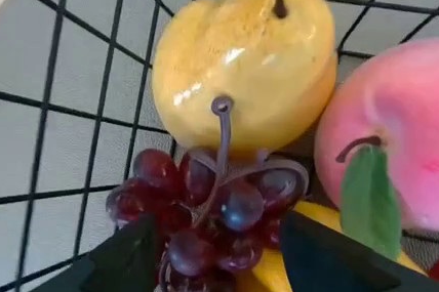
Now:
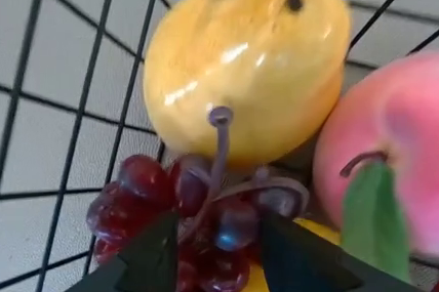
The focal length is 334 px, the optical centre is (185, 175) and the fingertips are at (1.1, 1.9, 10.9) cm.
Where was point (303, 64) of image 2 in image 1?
[292, 63]
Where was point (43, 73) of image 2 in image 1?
[66, 86]
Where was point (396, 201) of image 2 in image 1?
[390, 182]
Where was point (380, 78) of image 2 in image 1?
[369, 68]
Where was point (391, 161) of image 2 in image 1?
[383, 145]
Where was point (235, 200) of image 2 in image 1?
[240, 182]
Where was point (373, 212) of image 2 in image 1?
[370, 194]
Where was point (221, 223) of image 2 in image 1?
[229, 205]
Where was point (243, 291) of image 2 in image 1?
[255, 268]
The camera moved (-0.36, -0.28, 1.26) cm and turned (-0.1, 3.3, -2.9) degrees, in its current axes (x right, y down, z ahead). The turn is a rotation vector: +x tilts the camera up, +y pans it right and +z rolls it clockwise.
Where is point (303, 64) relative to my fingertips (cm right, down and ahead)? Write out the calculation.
In image 1: (292, 63)
Lens distortion: small
With the camera's turn undone = (292, 63) rotated by (0.1, -3.3, 2.9) degrees = (277, 69)
Parallax in x = 277 - 303 = -26 px
Pixels from centre = 277 - 185 = 92 px
Depth = (focal length · move right - pixels from centre · move ahead) / parallax = (334 · (-0.36) - 92 · 1.26) / (-26) = (-120.24 - 115.92) / (-26) = -236.16 / (-26) = 9.1 cm
Right of the camera = (x - centre x) · depth / focal length = (303 - 185) · 9.1 / 334 = 3.2 cm
Down from the camera = (y - centre y) · depth / focal length = (64 - 175) · 9.1 / 334 = -3.0 cm
From the fingertips = (right, down, depth) - fingertips = (3.2, -3.0, 9.1) - (1.1, 1.9, 10.9) = (2.1, -4.9, -1.8) cm
Is that point where the fingertips would close? no
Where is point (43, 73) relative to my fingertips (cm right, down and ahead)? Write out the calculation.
In image 1: (66, 86)
Lens distortion: small
With the camera's turn undone = (66, 86) rotated by (0.1, -3.3, 2.9) degrees = (49, 77)
Parallax in x = 49 - 43 = 6 px, too small to triangulate
Depth ≈ 17.3 cm
Right of the camera = (x - centre x) · depth / focal length = (43 - 185) · 17.3 / 334 = -7.4 cm
Down from the camera = (y - centre y) · depth / focal length = (73 - 175) · 17.3 / 334 = -5.3 cm
From the fingertips = (right, down, depth) - fingertips = (-7.4, -5.3, 17.3) - (1.1, 1.9, 10.9) = (-8.5, -7.2, 6.4) cm
Is that point where the fingertips would close? no
